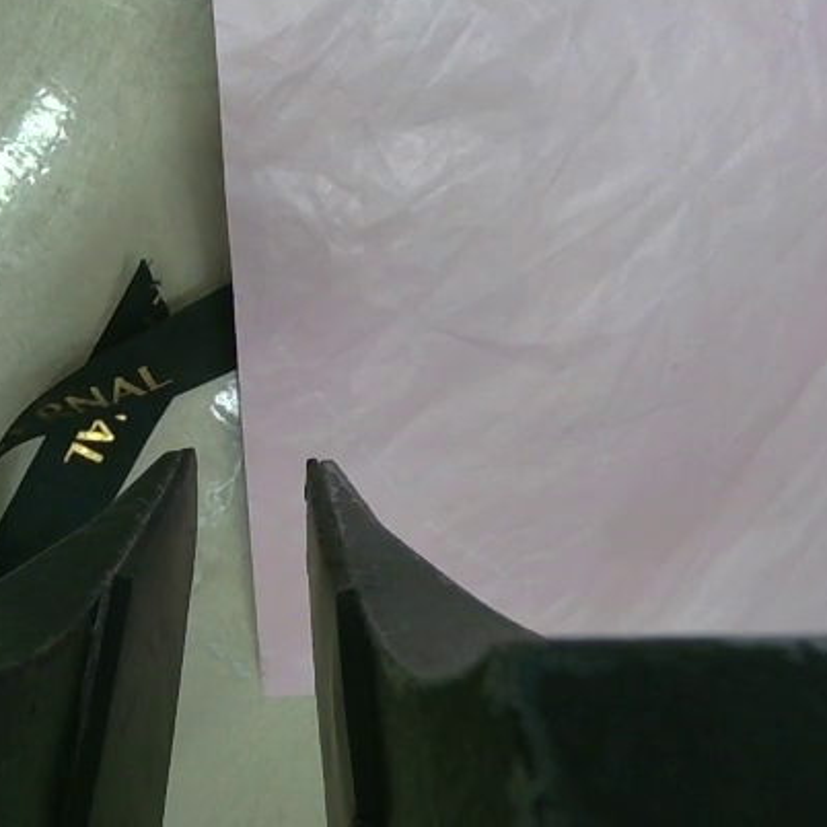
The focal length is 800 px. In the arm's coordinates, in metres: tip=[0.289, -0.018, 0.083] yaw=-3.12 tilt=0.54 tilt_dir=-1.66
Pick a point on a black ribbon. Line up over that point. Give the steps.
Black ribbon: at (97, 416)
Going straight down, the gripper lands at: (244, 365)
Gap right in the image ≈ -0.040 m
Gap up in the image ≈ -0.017 m
Image right, in the arm's axes = (cos(yaw), sin(yaw)) = (cos(-3.12), sin(-3.12)) = (-1.000, -0.022)
Image up, in the arm's axes = (-sin(yaw), cos(yaw)) = (0.022, -1.000)
Move = gap right · image right + gap up · image up = -0.040 · (-1.000, -0.022) + (-0.017) · (0.022, -1.000) = (0.040, 0.018) m
New position = tip + move = (0.289, -0.018) + (0.040, 0.018) = (0.329, 0.000) m
Distance to move = √(0.040² + 0.018²) = 0.044 m
Lined up to begin with (within 0.02 m)? 0.044 ≥ 0.02, so no
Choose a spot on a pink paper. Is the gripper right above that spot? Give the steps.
Pink paper: at (581, 112)
Going straight down, the gripper lands at: (244, 365)
Gap right in the image ≈ 0.081 m
Gap up in the image ≈ 0.063 m
Image right, in the arm's axes = (cos(yaw), sin(yaw)) = (cos(-3.12), sin(-3.12)) = (-1.000, -0.022)
Image up, in the arm's axes = (-sin(yaw), cos(yaw)) = (0.022, -1.000)
Move = gap right · image right + gap up · image up = 0.081 · (-1.000, -0.022) + 0.063 · (0.022, -1.000) = (-0.080, -0.065) m
New position = tip + move = (0.289, -0.018) + (-0.080, -0.065) = (0.209, -0.083) m
Distance to move = √((-0.080)² + (-0.065)²) = 0.103 m
Lined up (within 0.02 m)? 0.103 ≥ 0.02, so no
